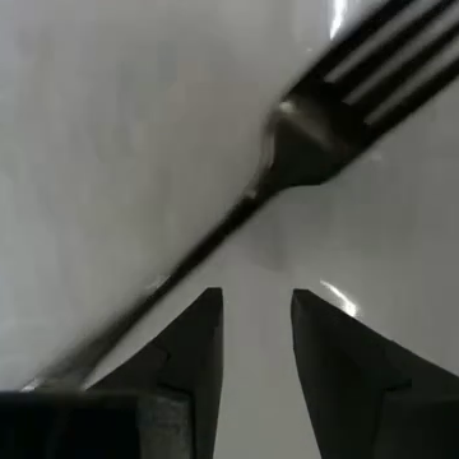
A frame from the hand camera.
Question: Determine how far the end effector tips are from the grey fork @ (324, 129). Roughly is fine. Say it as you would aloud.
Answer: Five centimetres.

